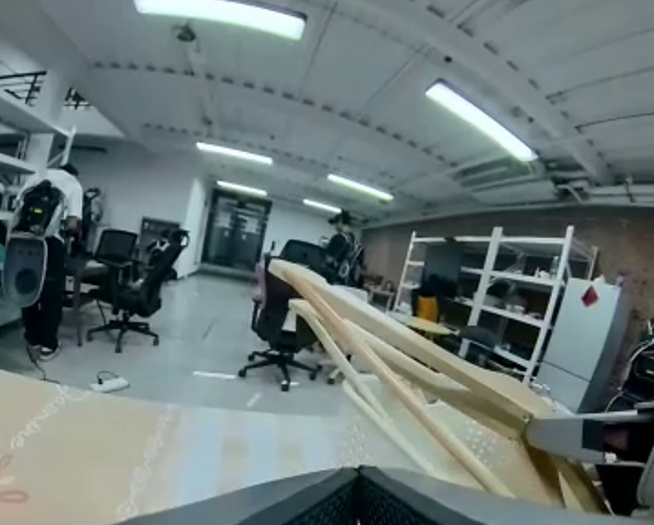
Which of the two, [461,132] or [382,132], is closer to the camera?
[461,132]

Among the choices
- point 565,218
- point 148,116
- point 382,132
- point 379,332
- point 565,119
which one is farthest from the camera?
point 148,116

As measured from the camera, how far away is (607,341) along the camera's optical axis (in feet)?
5.323

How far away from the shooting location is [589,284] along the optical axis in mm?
1899

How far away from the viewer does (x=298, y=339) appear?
2.045m

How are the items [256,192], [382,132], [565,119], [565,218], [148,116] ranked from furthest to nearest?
[256,192] → [148,116] → [382,132] → [565,218] → [565,119]

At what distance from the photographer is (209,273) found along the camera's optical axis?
17.653ft

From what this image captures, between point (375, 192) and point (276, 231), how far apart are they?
1.969 metres

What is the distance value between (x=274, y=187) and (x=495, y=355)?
463.2 cm

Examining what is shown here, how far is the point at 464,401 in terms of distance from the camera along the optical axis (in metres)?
0.191

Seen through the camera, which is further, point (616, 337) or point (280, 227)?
point (280, 227)

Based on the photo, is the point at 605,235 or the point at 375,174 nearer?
the point at 605,235

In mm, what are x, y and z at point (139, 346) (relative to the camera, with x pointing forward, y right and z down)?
(2214, -1713, 676)

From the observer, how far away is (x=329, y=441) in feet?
1.101

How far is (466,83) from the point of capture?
2208 mm

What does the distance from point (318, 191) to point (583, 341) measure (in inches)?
189.54

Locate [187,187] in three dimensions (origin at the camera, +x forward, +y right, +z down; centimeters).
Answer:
(522.4, -266.5, -150.7)

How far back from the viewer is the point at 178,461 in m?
0.239

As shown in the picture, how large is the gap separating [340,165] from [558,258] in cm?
391.4

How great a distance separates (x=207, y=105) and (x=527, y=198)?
454.2 centimetres

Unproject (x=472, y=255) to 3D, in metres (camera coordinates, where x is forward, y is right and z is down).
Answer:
(3.971, 2.209, -0.183)

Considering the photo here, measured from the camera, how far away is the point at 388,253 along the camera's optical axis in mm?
5696

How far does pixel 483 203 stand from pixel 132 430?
16.331 ft
